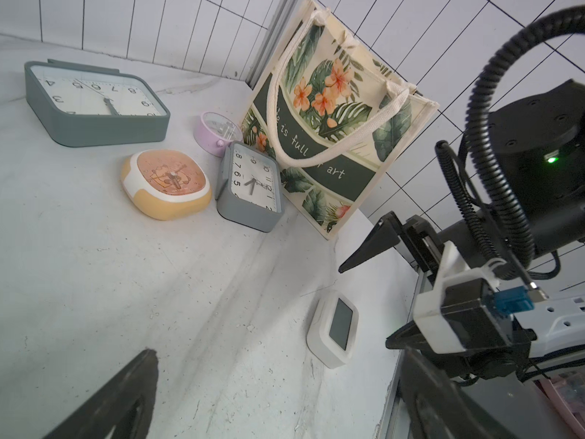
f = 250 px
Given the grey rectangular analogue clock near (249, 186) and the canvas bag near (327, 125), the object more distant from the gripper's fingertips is the canvas bag.
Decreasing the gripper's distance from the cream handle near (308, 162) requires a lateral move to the right.
